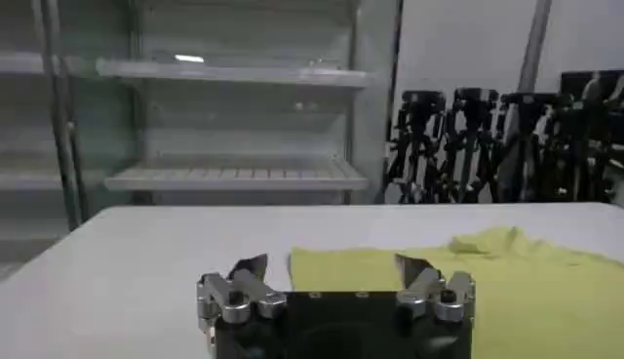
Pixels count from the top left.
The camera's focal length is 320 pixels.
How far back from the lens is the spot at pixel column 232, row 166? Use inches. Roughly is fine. The spot at pixel column 232, row 166 sits about 50 in away.
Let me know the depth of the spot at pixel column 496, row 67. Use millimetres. The spot at pixel column 496, row 67 sits about 1753 mm away.
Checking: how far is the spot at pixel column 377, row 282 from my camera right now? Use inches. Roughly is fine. Around 17 in.
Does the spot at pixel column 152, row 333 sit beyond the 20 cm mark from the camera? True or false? true
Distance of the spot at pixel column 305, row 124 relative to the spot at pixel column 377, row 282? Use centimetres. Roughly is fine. About 110 cm, straight-line.
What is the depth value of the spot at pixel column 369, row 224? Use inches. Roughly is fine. 24 in from the camera.
